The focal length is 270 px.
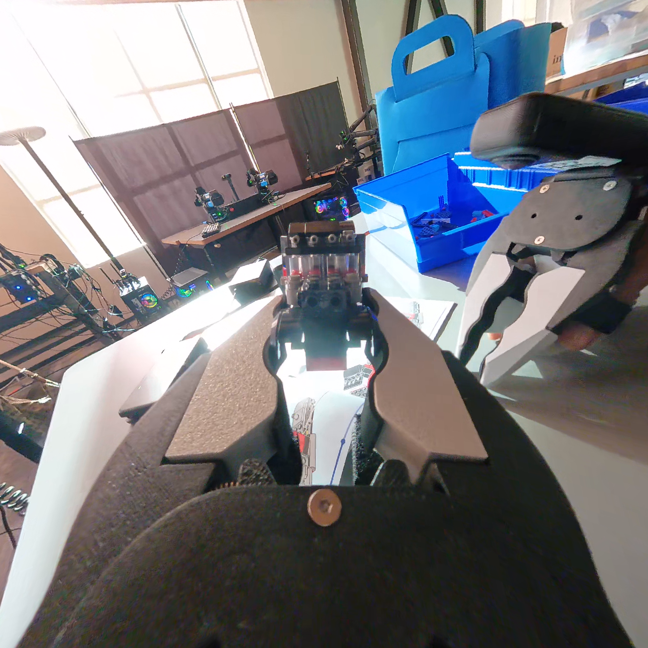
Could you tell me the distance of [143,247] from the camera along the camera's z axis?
3.04 m

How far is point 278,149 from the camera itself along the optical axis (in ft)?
12.52

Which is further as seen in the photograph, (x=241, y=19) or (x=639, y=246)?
(x=241, y=19)

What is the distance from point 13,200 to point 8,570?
3.10m

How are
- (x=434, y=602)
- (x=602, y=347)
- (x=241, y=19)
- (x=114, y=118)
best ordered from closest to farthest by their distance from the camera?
(x=434, y=602) → (x=602, y=347) → (x=114, y=118) → (x=241, y=19)

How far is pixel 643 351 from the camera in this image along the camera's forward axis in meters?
0.20

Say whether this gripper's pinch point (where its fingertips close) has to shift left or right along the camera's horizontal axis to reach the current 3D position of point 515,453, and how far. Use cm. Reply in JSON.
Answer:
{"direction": "right", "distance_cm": 4.4}

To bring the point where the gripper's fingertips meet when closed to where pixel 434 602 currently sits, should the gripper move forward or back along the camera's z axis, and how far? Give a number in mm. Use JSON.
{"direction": "back", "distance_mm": 113}

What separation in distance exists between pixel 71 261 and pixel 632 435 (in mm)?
4047

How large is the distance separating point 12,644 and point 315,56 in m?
5.55

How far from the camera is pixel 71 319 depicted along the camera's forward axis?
262.0 centimetres

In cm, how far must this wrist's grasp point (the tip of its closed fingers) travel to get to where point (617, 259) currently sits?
16.8

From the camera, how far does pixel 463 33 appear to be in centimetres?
50.8

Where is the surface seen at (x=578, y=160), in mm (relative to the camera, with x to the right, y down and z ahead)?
(144, -93, 154)

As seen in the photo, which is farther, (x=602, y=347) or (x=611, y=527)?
(x=602, y=347)

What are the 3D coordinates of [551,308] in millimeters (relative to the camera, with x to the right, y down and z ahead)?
(147, -10, 175)

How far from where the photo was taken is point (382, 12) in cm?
437.3

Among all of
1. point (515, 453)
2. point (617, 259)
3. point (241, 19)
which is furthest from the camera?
point (241, 19)

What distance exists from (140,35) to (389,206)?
4.29 metres

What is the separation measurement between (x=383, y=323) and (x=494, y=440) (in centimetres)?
5.3

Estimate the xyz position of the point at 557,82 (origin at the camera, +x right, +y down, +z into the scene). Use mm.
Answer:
(1029, -1065, 1197)

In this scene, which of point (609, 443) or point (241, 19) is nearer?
point (609, 443)

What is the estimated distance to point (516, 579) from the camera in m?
0.04

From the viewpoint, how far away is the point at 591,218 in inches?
6.56

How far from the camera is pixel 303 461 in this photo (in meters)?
0.18

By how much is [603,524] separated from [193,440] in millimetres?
198

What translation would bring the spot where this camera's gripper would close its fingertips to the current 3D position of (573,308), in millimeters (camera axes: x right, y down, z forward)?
(151, 7, 13)
